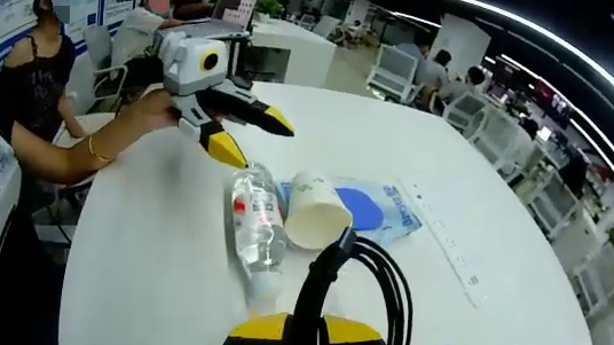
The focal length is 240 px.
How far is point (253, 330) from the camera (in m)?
0.092
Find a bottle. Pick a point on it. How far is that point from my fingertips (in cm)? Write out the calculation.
Where the fingertips would meet: at (318, 306), depth ≈ 12.8 cm
Bottle: at (260, 237), depth ≈ 25.2 cm
Forward = object depth - fingertip depth = 25.2 - 12.8 = 12.4 cm
Right of the fingertips ≈ -5.1 cm
Down from the fingertips ≈ -2.3 cm
Straight-line distance = √(forward² + right² + down²) = √(12.4² + (-5.1)² + (-2.3)²) = 13.6 cm
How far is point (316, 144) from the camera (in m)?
0.499
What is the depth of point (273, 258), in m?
0.248
